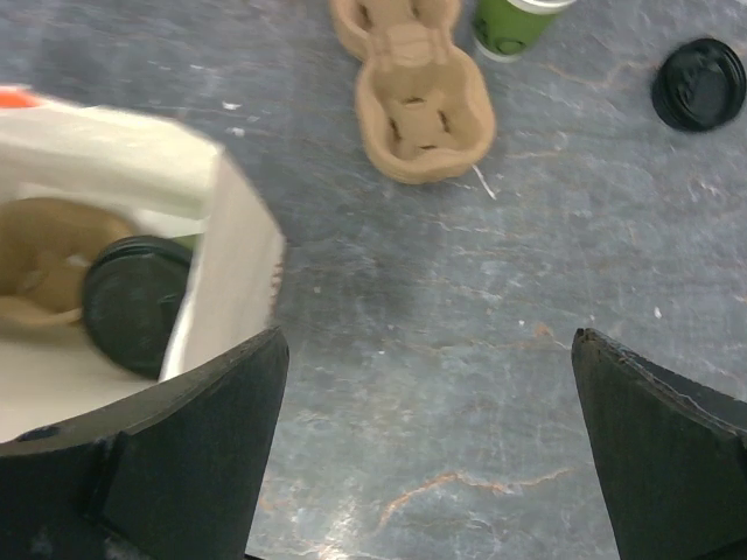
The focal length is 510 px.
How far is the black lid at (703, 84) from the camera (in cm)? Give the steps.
Actual size ≈ 9.7 cm
Endpoints: (656, 108), (743, 65)
Size in the image = √((743 - 656)² + (108 - 65)²) = 97 px
Depth = focal length × actual size / size in the image = 510 × 9.7 / 97 = 51.0 cm
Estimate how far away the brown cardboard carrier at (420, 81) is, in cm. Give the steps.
Actual size ≈ 10.6 cm
Endpoints: (355, 98), (478, 67)
Size in the image = √((478 - 355)² + (98 - 67)²) = 127 px
Depth = focal length × actual size / size in the image = 510 × 10.6 / 127 = 42.6 cm
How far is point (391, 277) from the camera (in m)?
0.459
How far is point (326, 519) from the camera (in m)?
0.427
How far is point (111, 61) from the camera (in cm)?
43.6
